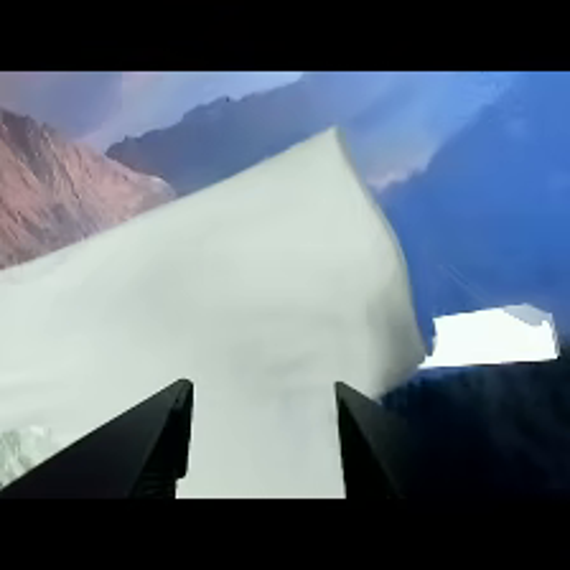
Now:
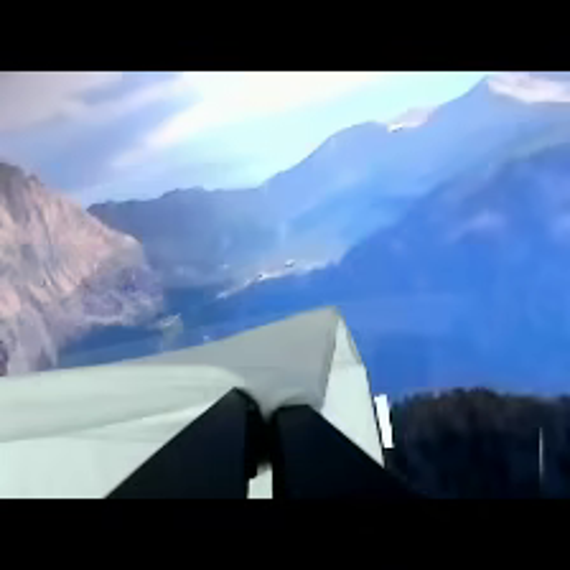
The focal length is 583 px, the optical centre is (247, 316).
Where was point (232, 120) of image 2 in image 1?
out of view
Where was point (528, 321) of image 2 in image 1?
out of view
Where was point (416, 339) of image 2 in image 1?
out of view
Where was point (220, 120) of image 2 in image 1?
out of view
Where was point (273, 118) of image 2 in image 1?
out of view
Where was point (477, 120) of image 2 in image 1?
out of view
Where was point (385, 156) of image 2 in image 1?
out of view
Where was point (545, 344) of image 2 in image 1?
out of view
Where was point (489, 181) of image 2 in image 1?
out of view
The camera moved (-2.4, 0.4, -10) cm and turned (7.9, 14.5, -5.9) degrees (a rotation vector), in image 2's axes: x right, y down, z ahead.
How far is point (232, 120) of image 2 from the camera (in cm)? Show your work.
In image 1: out of view, so can't triangulate
Depth ≈ 34.7 cm
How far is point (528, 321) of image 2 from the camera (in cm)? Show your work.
In image 1: out of view, so can't triangulate
Depth ≈ 28.9 cm
